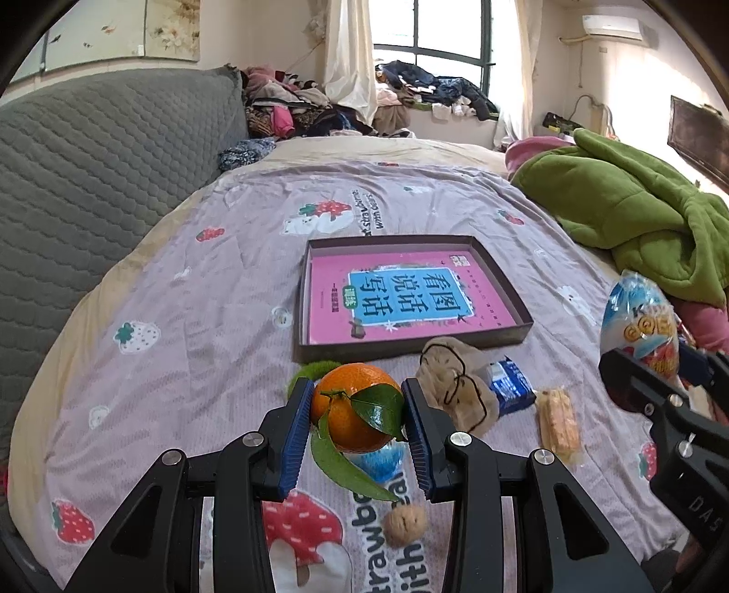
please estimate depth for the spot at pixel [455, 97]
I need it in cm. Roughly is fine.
It's 208 centimeters away.
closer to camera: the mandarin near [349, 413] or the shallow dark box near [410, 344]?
Going with the mandarin.
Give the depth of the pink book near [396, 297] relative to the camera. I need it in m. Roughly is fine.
About 0.40 meters from the camera.
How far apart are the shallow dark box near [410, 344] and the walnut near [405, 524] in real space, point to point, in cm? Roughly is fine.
Around 19 centimeters, point to point.
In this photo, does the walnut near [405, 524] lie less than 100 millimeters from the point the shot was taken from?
No.
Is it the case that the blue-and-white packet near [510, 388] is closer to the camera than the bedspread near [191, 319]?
Yes.
